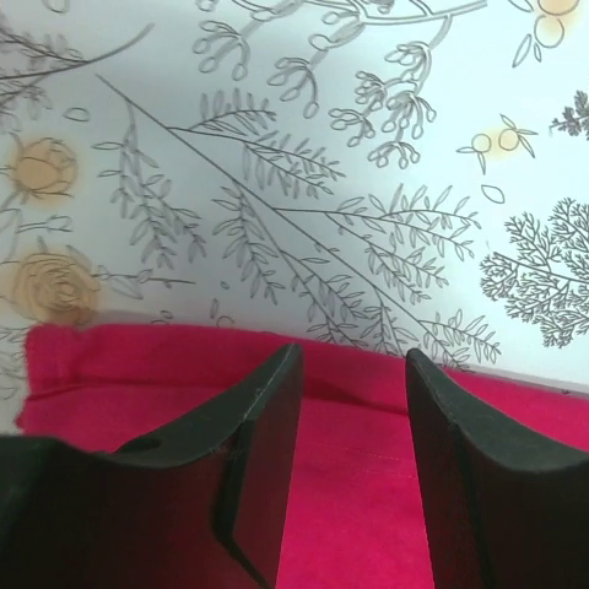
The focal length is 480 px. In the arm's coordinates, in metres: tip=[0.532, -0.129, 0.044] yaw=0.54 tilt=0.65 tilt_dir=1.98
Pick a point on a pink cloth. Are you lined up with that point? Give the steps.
Pink cloth: at (107, 383)
Going straight down, the gripper lands at: (345, 336)
Offset right in the picture ≈ -0.082 m
Offset up in the picture ≈ -0.015 m
Picture right, in the arm's axes = (cos(yaw), sin(yaw)) = (cos(0.54), sin(0.54)) = (0.858, 0.514)
Picture up, in the arm's axes = (-sin(yaw), cos(yaw)) = (-0.514, 0.858)
Move = offset right * picture right + offset up * picture up = -0.082 * (0.858, 0.514) + (-0.015) * (-0.514, 0.858) = (-0.063, -0.055) m
Target = tip + move = (0.532, -0.129) + (-0.063, -0.055) = (0.469, -0.184) m
Distance to move = sqrt((-0.063)^2 + (-0.055)^2) = 0.084 m
Lined up (within 0.02 m)? 0.084 >= 0.02, so no
